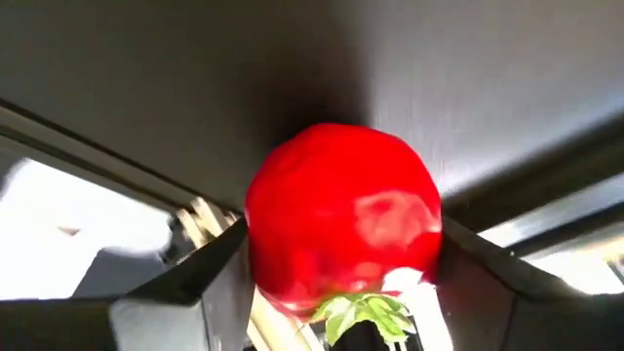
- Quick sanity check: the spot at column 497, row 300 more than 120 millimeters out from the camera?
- nope
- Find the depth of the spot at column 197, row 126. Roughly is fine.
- ~12 centimeters
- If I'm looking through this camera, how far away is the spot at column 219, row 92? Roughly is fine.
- ~11 centimeters
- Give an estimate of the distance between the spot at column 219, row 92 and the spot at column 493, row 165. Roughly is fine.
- ~12 centimeters
